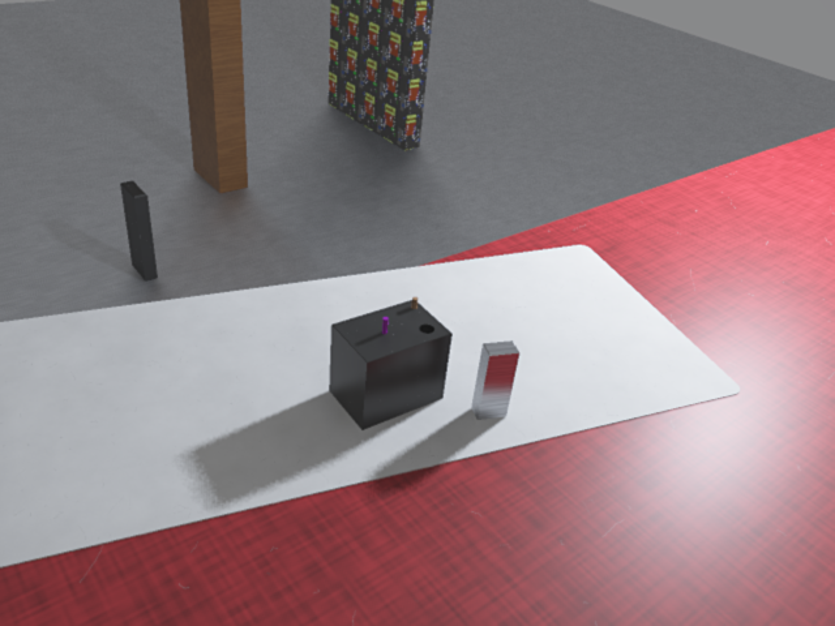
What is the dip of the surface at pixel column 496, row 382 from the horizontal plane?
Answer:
90 deg
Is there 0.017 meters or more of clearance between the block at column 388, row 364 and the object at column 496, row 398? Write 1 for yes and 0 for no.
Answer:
1
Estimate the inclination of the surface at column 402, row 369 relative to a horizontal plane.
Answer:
90 deg
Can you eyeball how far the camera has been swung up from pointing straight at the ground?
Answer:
55 deg
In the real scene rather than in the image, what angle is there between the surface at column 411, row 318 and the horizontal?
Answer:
0 deg
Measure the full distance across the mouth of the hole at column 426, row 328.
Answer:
0.013 meters
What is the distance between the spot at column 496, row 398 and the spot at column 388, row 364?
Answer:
0.099 meters
